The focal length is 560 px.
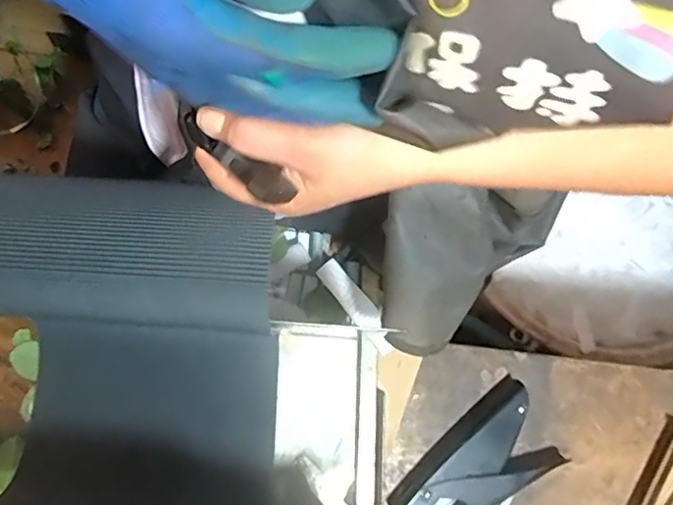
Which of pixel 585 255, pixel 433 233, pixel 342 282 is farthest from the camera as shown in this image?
pixel 585 255

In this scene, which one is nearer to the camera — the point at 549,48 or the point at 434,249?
the point at 549,48

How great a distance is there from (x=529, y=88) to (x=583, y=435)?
0.43 metres

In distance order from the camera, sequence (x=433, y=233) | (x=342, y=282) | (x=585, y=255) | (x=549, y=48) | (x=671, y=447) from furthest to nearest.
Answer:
(x=585, y=255)
(x=671, y=447)
(x=342, y=282)
(x=433, y=233)
(x=549, y=48)

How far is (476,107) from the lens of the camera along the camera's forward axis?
25.7 centimetres

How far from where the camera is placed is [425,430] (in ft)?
1.77

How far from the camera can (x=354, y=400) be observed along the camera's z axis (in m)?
0.51

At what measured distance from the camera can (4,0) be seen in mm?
1019

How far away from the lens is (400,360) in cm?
54.4

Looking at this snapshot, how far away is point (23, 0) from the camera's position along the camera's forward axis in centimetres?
108.0

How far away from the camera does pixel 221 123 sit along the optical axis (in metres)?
0.30

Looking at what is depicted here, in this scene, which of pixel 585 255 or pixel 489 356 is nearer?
pixel 489 356

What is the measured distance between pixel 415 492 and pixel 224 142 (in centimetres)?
36.0

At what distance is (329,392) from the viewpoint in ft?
1.67

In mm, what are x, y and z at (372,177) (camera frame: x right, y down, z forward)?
(18, -42, 316)

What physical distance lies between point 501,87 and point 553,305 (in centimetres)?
88.3

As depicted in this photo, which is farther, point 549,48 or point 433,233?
point 433,233

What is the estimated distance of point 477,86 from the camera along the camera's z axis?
0.785 feet

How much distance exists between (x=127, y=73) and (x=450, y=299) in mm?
323

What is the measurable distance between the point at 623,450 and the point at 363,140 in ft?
1.40

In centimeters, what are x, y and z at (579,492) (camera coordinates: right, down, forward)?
(20.5, 20.4, 56.3)

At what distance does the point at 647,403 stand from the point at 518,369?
0.13 m

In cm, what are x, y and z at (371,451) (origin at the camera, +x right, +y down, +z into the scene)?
(2.5, 16.4, 50.7)
